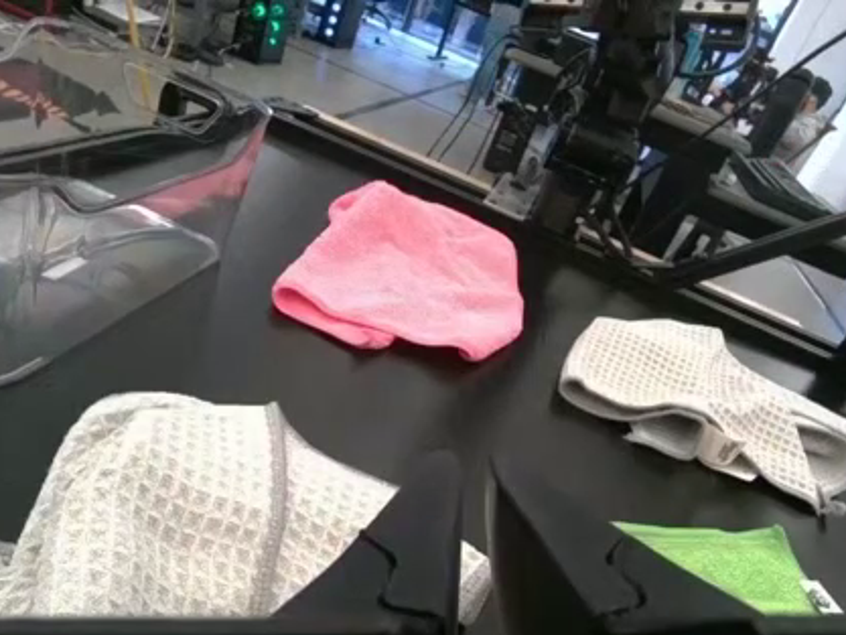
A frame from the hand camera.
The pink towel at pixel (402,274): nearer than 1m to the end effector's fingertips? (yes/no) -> yes
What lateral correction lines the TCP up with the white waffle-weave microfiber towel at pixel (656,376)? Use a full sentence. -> For the fingers to line up with the white waffle-weave microfiber towel at pixel (656,376), the hand should shift 155mm to the right.
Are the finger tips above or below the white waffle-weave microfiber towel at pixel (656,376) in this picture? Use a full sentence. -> In the picture, the finger tips are below the white waffle-weave microfiber towel at pixel (656,376).
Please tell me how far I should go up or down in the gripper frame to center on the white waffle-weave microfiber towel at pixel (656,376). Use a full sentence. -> In the gripper's frame, the vertical correction needed to align with the white waffle-weave microfiber towel at pixel (656,376) is 102mm down.
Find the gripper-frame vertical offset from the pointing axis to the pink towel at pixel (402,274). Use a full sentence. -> The up/down move of the end effector in its own frame that lines it up with the pink towel at pixel (402,274) is 51mm down.
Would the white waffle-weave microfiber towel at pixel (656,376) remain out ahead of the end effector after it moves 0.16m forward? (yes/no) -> yes
